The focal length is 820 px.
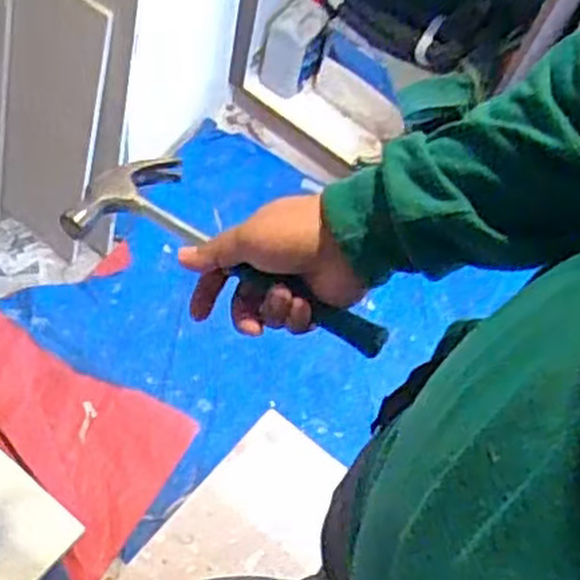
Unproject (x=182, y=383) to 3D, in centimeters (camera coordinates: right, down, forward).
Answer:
(-26.1, 22.9, 196.8)

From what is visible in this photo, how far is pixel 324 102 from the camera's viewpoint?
2.227m

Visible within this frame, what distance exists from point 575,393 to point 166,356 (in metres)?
1.735

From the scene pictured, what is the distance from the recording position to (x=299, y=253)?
1.844 ft

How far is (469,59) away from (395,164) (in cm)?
154.6

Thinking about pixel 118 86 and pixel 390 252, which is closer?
pixel 390 252

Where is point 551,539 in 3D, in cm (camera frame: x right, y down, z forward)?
(8.7, 8.4, 28.2)

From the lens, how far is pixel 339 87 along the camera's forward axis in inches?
84.84

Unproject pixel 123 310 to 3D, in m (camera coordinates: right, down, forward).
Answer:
(-0.413, 0.051, 2.014)

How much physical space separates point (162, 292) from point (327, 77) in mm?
677

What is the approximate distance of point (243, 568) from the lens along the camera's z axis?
128.5cm

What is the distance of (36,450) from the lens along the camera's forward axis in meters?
1.828

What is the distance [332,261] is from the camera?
56.0cm

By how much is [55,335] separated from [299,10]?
979 millimetres

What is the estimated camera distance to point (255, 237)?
1.847 ft

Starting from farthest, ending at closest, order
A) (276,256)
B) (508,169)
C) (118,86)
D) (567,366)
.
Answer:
(118,86), (276,256), (508,169), (567,366)

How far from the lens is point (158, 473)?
1.864 metres

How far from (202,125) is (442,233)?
1800mm

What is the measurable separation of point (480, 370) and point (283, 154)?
1.917m

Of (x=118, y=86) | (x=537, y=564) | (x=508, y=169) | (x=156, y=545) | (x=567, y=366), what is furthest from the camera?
(x=118, y=86)

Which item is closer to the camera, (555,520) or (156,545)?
(555,520)

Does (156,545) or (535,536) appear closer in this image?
(535,536)

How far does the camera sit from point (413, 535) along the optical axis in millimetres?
333
